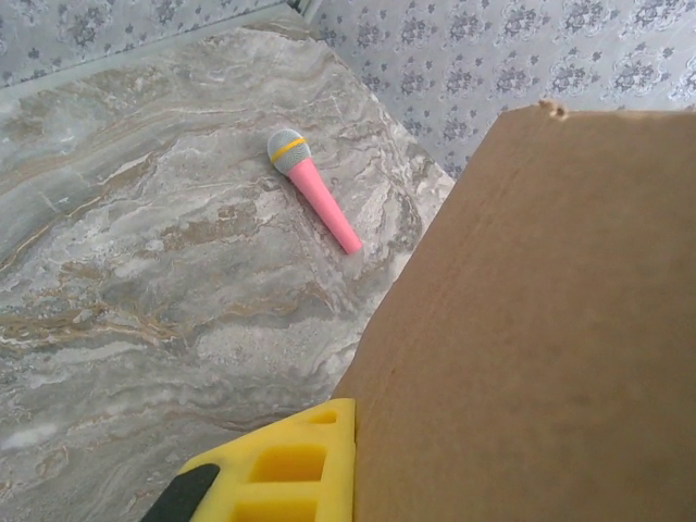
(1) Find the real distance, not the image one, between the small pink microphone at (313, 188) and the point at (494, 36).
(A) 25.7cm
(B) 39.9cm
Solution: (B)
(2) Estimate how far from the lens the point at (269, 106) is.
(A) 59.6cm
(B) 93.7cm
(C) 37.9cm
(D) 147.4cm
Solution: (A)
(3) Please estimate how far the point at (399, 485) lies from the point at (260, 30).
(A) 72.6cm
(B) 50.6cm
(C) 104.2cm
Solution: (A)
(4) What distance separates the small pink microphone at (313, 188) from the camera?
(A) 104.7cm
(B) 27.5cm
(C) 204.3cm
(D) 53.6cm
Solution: (D)
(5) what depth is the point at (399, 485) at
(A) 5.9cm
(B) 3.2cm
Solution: (A)
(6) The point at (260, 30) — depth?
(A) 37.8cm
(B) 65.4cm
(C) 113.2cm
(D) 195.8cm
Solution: (B)
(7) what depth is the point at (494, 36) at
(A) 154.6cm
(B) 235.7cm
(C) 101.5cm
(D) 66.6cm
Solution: (D)
